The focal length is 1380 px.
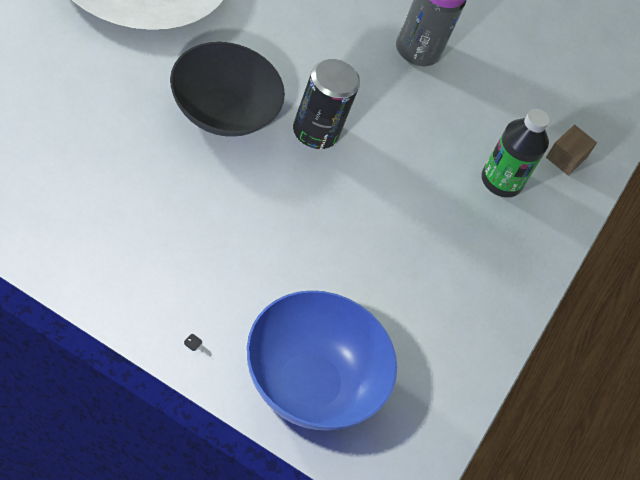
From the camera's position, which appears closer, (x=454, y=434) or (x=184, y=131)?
(x=454, y=434)

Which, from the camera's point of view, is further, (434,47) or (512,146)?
(434,47)

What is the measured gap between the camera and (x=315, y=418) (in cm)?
165.3

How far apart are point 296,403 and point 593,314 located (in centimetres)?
141.7

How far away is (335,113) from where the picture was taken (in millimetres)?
1823

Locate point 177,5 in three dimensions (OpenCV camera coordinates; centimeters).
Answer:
(-20.3, -33.5, 196.6)

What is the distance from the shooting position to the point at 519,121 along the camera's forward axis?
6.062 feet

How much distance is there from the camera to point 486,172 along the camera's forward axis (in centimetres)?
191.5

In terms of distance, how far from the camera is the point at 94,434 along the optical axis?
104.7 centimetres

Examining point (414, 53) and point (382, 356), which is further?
point (414, 53)

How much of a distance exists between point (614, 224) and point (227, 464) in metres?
2.25

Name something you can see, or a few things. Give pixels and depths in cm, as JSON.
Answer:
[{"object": "bowl", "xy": [227, 88], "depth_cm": 190.8}, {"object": "bottle", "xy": [516, 154], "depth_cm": 184.7}]

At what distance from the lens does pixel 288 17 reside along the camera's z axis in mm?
2013

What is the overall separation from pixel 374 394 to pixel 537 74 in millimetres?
648

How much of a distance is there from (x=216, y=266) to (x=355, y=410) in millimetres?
260

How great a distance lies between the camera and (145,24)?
1915 mm

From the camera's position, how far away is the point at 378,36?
203.5 centimetres

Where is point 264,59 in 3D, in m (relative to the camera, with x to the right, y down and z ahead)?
(-0.076, -0.248, 1.892)
